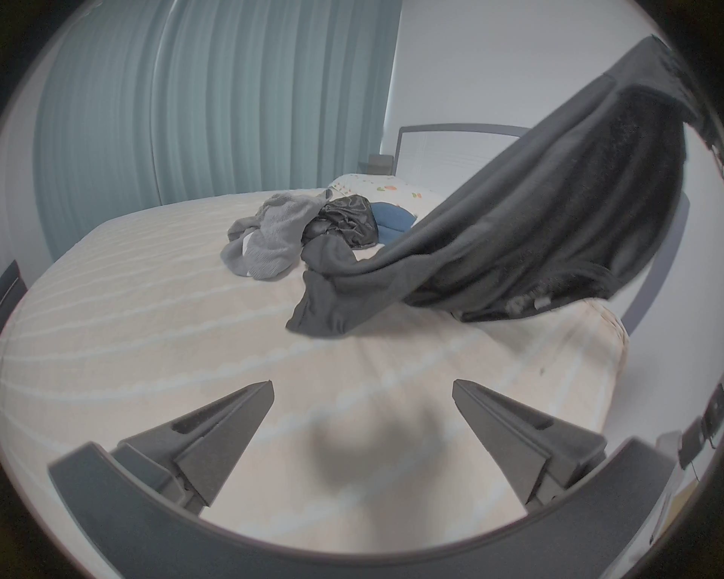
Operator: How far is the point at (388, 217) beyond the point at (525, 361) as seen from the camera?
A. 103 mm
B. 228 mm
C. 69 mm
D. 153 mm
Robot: B
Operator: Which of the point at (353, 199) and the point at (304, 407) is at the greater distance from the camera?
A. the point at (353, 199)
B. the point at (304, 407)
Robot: A
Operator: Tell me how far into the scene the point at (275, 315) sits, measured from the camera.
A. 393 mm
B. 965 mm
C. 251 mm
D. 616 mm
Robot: C
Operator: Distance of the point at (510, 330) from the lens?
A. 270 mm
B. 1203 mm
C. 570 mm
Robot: A
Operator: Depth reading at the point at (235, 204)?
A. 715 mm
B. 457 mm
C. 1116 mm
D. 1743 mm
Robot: A
